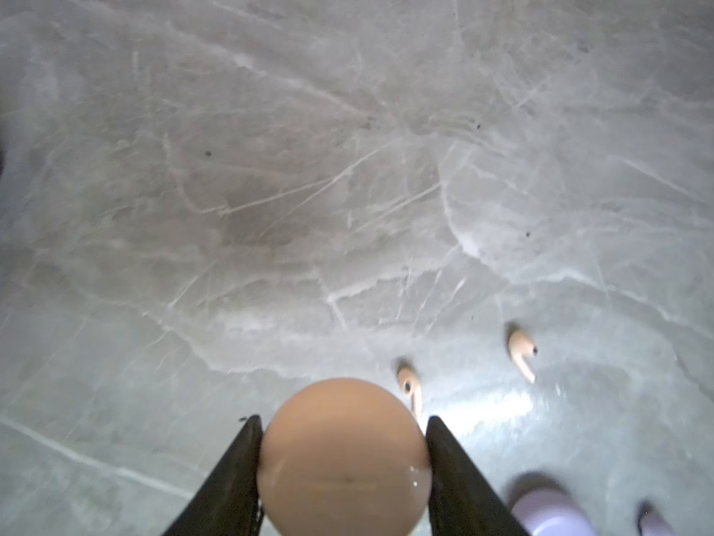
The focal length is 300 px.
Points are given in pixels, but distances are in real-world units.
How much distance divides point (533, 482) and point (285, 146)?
27.0 cm

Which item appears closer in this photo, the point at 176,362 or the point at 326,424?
the point at 326,424

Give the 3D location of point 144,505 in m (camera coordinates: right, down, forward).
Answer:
(-0.155, 0.162, 0.213)

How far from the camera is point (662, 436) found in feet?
0.673

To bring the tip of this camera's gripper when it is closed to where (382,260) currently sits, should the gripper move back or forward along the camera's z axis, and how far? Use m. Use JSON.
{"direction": "forward", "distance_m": 0.111}

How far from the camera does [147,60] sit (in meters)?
0.208

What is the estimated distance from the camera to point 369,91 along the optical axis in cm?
20.5

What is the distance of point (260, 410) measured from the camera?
21.0 centimetres

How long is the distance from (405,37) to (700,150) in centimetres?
20.1

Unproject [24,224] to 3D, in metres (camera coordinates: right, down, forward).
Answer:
(-0.247, -0.031, 0.211)

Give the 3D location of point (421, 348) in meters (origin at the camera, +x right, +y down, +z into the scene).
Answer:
(0.043, 0.051, 0.207)

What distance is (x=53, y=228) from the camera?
0.691 feet

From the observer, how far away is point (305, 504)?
78 mm

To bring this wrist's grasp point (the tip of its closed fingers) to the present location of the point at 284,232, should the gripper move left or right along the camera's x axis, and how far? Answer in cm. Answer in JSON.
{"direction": "left", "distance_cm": 4.6}

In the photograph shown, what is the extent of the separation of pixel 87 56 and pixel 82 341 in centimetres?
19.5

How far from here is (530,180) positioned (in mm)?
204

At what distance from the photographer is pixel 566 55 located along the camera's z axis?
203 mm

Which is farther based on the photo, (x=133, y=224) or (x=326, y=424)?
(x=133, y=224)

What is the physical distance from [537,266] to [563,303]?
0.093 feet

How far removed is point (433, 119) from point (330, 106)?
0.234 feet

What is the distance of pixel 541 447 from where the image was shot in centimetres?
20.7

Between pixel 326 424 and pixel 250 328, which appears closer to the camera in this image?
pixel 326 424

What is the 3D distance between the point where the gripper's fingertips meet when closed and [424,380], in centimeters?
12.5

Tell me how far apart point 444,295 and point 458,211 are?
0.053 metres

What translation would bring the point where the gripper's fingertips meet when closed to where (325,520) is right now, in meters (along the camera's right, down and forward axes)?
(-0.004, 0.012, -0.017)
